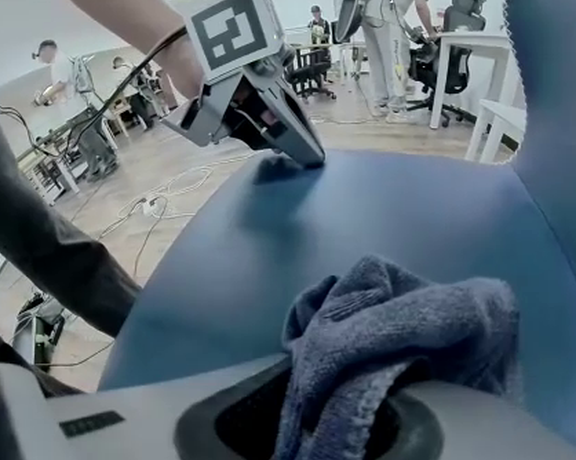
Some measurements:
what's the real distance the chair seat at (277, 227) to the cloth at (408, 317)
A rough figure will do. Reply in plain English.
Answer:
The estimated distance from the cloth at (408, 317) to the chair seat at (277, 227) is 13 centimetres.
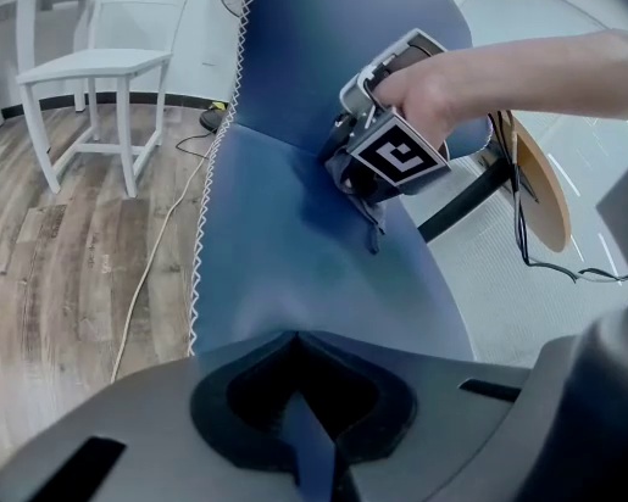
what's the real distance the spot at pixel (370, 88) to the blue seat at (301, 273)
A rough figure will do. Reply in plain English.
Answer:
The estimated distance from the blue seat at (301, 273) to the spot at pixel (370, 88) is 17 centimetres.
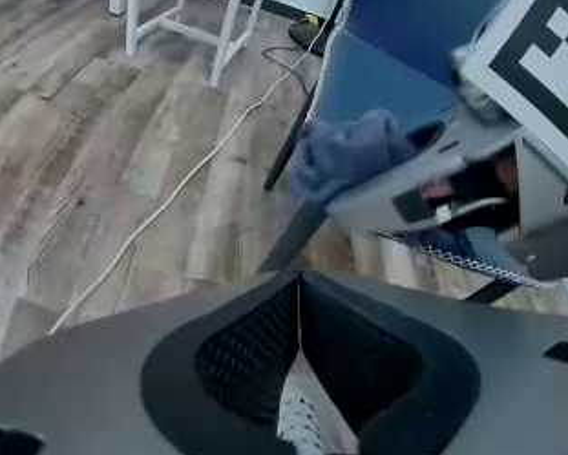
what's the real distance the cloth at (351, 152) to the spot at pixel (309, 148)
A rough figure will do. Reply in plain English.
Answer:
The estimated distance from the spot at pixel (309, 148) to the cloth at (351, 152) is 3 centimetres.
